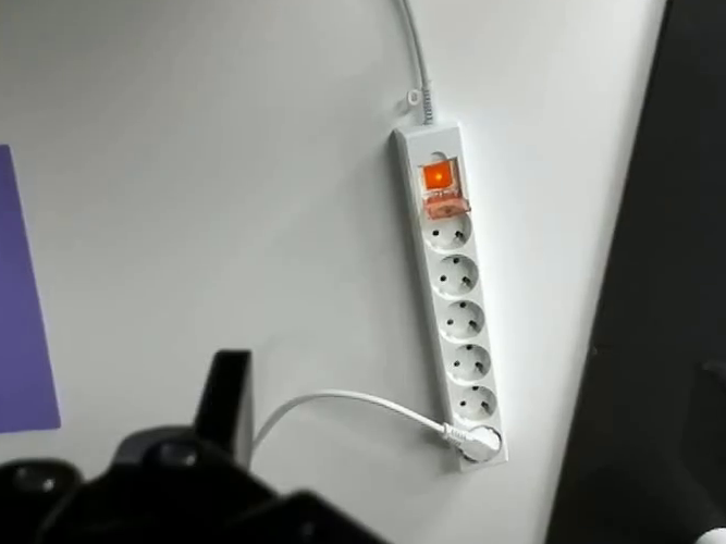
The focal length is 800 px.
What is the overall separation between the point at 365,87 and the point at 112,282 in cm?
26.6

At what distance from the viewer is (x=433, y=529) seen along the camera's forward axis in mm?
808

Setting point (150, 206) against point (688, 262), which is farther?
point (688, 262)

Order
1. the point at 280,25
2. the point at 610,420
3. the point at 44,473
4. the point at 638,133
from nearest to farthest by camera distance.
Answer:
the point at 44,473, the point at 280,25, the point at 638,133, the point at 610,420

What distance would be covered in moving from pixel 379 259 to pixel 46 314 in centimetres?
29.0

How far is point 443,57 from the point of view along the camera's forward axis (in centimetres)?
64.8

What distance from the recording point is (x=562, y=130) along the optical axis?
0.68m

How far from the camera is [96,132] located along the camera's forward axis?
623mm

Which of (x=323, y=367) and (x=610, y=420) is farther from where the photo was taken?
(x=610, y=420)

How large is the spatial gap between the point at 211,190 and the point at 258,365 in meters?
0.17

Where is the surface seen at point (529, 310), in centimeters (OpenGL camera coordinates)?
(15.1, -3.6, -73.7)

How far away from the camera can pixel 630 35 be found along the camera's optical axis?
66.6cm

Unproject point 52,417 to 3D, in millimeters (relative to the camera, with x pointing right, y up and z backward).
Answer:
(-278, -130, -700)

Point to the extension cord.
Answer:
[455, 274]

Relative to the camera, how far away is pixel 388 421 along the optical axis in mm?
757

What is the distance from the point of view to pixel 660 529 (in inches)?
33.35

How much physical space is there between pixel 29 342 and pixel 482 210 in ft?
1.33

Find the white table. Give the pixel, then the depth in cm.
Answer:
(186, 172), 64.6 cm

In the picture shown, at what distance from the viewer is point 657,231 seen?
28.58 inches

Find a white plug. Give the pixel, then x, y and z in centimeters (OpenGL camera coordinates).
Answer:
[480, 444], at (10.8, -16.0, -74.3)
